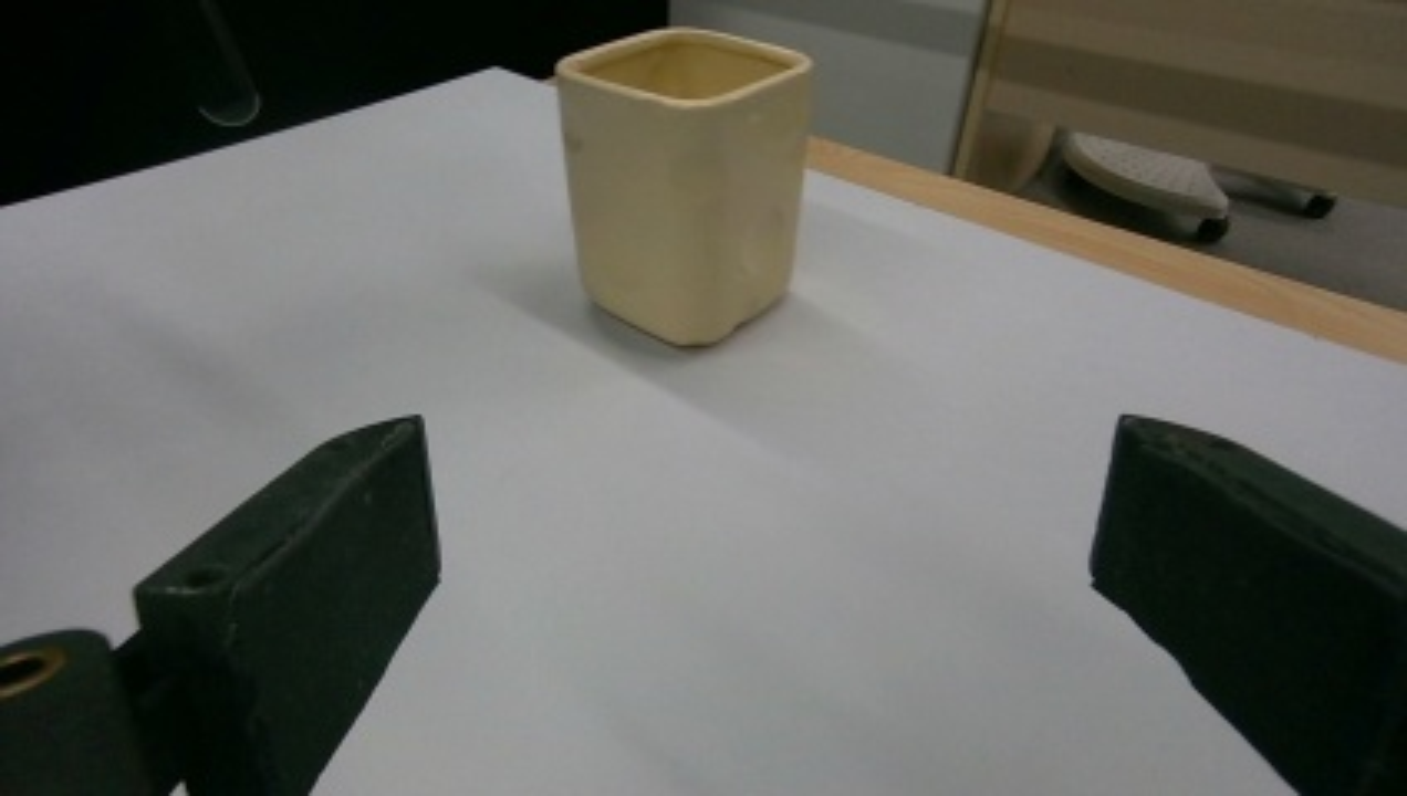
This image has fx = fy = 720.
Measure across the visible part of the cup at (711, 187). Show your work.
Real size ~ 9.6 cm
Edge pixels: (569, 187), (801, 187)
Apparent size = 801 - 569 = 232 px
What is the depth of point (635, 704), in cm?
19.8
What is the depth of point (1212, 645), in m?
0.069
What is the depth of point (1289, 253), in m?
1.603
